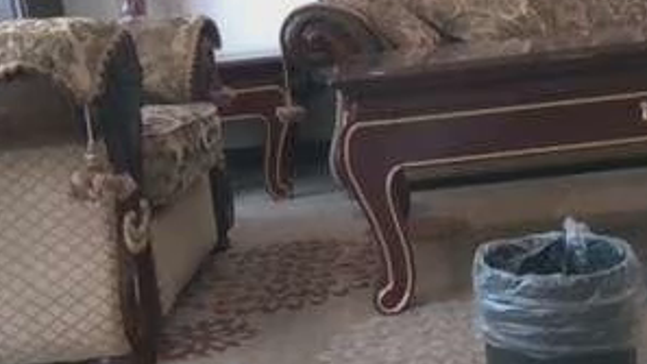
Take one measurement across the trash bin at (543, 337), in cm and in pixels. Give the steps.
Physical span ~ 20.4 cm
Edges: (484, 339), (636, 335)
Apparent span = sqrt((636 - 484)**2 + (339 - 335)**2) = 152 px
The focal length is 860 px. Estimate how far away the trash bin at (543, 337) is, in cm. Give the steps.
Distance = focal length * physical span / apparent span = 860 * 20.4 / 152 = 115.4 cm
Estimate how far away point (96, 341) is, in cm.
156.6
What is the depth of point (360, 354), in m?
1.615
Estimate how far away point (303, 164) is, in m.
3.638
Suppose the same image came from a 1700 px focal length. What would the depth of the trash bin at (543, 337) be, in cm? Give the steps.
Distance = focal length * physical span / apparent span = 1700 * 20.4 / 152 = 228.2 cm
